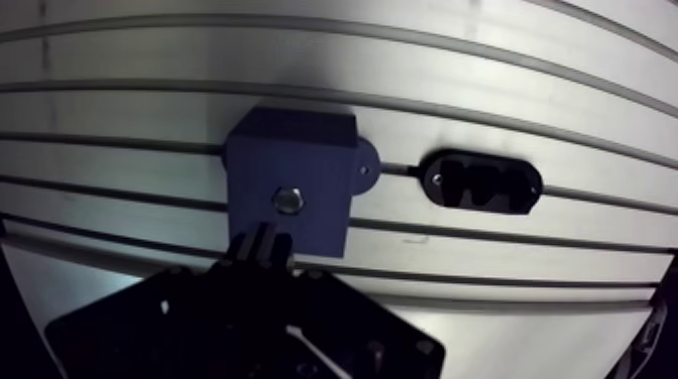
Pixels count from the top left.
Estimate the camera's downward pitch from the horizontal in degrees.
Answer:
64 deg
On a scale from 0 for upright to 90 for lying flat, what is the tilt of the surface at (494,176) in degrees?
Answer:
51 deg
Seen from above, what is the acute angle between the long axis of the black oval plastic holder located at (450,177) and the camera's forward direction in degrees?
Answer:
87 deg
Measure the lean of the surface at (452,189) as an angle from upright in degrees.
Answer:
71 deg
